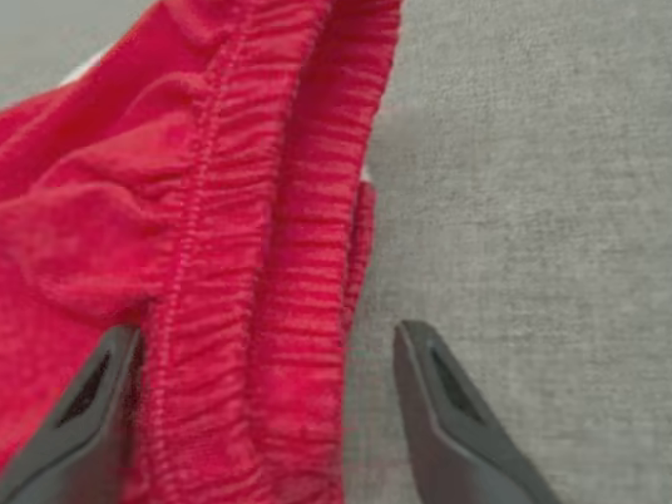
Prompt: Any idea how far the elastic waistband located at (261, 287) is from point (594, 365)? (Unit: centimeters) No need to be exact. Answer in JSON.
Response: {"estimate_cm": 6}

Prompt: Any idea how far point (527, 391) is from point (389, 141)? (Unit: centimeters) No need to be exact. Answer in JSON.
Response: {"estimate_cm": 7}

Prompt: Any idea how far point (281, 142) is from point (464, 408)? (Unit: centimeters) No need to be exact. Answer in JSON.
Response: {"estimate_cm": 5}

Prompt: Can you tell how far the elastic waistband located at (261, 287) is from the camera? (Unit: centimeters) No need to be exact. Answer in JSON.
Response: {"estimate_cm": 10}

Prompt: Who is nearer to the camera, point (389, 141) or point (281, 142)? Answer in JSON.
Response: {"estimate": "point (281, 142)"}

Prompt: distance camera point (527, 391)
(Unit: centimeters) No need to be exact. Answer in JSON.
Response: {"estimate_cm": 10}

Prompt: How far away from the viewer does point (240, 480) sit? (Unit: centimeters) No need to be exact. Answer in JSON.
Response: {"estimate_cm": 9}

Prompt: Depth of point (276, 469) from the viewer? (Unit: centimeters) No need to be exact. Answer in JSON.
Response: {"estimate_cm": 9}

